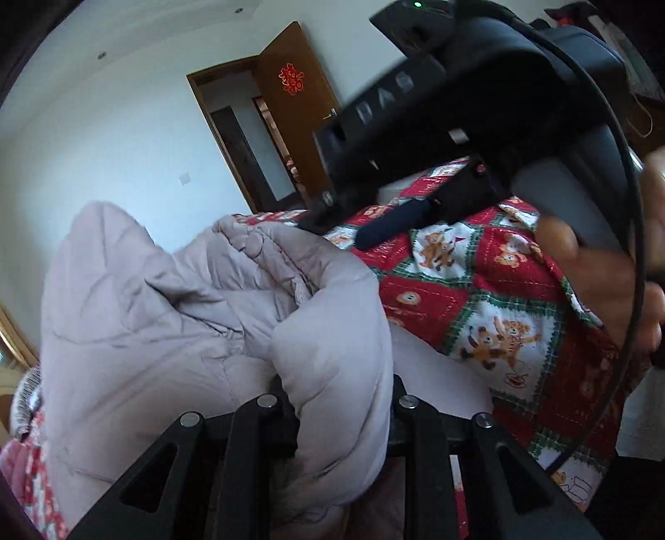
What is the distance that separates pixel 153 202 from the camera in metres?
1.844

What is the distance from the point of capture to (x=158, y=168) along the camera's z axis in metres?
1.785

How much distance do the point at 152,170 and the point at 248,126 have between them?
8.271 feet

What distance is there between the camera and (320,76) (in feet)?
5.545

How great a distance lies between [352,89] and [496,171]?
2.378 metres

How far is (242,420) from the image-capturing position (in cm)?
7.0

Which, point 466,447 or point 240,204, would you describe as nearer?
point 466,447

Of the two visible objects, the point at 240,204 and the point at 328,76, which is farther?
the point at 240,204

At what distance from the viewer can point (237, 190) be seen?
2.353 meters

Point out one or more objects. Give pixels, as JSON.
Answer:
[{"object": "bear quilt", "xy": [477, 315]}]

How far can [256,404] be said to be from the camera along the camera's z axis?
0.079m

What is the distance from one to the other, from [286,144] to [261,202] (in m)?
1.606

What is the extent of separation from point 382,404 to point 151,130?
109.46 inches

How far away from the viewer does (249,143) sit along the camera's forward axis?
3.743 meters

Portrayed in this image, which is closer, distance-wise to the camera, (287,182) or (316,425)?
(316,425)

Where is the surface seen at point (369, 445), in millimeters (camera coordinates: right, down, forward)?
(10, 48, 67)

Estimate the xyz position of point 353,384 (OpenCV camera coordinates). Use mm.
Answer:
(6, 31, 78)

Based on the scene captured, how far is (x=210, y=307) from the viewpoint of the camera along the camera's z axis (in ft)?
0.610
